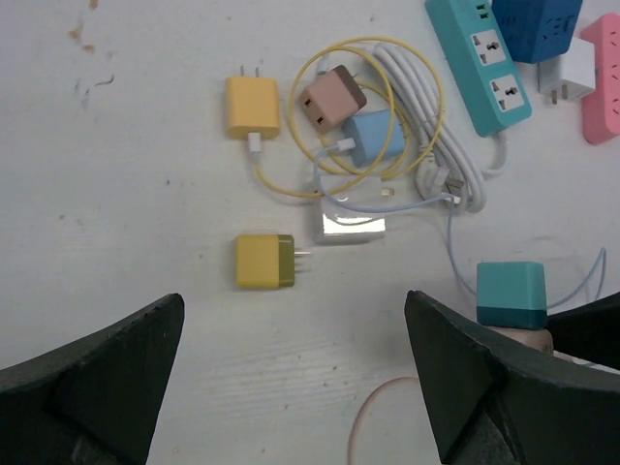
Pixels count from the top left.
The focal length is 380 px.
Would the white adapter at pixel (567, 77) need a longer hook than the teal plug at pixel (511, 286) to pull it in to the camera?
yes
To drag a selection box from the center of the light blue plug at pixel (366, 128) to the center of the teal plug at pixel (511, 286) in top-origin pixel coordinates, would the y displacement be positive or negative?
positive
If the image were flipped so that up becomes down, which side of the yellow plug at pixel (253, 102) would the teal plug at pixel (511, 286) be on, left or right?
right
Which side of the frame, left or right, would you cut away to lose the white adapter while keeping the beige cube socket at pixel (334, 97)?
right
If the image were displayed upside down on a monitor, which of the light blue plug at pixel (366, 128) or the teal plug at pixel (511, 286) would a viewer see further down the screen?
the light blue plug
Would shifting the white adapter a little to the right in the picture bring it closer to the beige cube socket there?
no
